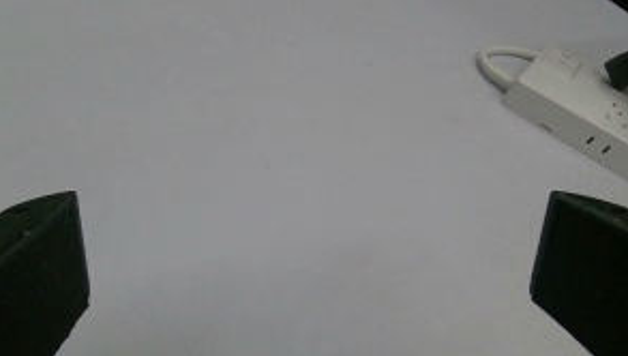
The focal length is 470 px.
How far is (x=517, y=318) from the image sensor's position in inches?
9.97

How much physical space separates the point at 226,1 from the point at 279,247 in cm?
24.7

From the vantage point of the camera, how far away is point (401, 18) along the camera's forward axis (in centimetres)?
45.4

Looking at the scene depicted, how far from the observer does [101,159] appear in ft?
0.82

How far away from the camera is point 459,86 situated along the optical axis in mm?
397

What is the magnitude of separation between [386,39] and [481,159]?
146 mm

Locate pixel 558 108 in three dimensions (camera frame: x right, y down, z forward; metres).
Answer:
(0.186, -0.053, 0.373)

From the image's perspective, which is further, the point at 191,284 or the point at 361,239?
the point at 361,239

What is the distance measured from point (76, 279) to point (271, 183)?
0.633 ft

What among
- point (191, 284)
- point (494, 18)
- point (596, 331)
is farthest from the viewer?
point (494, 18)

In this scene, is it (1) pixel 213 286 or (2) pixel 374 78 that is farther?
(2) pixel 374 78

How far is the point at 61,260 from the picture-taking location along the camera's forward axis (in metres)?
0.07

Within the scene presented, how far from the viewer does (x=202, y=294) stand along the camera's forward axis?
0.699ft

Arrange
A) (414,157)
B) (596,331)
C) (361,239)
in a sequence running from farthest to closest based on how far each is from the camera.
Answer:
(414,157) > (361,239) > (596,331)

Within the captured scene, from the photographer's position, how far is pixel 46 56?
29.5 centimetres

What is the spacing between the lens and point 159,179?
252mm

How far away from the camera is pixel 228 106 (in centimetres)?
30.8

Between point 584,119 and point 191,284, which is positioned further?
point 584,119

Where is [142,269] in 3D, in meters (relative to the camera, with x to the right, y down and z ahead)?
(-0.082, 0.043, 0.214)

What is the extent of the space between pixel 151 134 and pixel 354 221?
13.1cm

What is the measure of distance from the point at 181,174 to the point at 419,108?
191mm

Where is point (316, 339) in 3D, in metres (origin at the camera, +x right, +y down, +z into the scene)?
(0.001, 0.075, 0.213)

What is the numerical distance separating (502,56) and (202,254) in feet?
1.16
